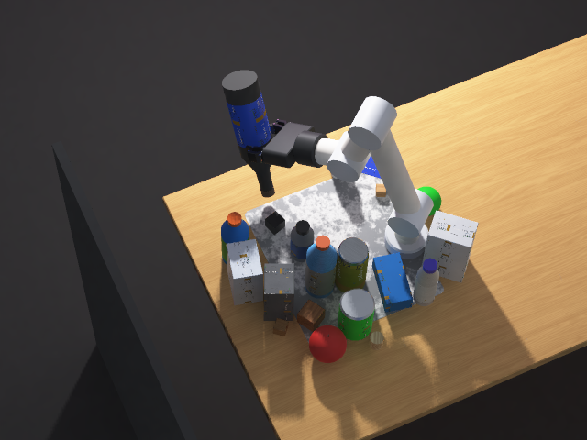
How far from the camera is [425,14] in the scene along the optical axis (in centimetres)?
445.4

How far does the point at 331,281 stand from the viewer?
10.709 feet

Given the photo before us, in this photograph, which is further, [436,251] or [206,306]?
[206,306]

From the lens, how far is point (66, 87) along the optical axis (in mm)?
4307

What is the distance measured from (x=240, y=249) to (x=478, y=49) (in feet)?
4.740

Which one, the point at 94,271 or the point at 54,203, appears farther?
the point at 54,203

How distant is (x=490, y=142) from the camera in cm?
351.4

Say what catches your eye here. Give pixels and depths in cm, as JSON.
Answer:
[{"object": "cylinder", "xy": [376, 340], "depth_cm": 323.2}]

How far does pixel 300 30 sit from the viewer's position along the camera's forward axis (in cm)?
441.7

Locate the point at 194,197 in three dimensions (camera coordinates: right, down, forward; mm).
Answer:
(-220, -50, 3429)

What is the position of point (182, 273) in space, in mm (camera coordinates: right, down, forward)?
(-292, 141, 4031)

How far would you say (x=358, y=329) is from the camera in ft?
10.538

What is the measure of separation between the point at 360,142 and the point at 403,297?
400mm

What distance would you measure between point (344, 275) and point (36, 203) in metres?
1.200

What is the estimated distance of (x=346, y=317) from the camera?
3.180 metres

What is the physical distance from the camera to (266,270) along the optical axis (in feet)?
10.487

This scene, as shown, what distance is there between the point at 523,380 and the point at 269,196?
0.940 metres

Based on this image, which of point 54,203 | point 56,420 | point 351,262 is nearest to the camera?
point 351,262
